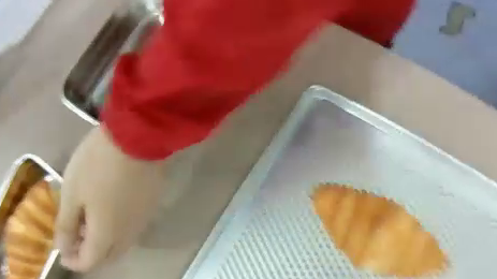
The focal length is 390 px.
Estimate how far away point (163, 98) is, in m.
0.24
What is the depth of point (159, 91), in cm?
23.5
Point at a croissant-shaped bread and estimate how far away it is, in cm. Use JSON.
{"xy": [376, 232], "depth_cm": 33.3}
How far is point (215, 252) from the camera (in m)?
0.40
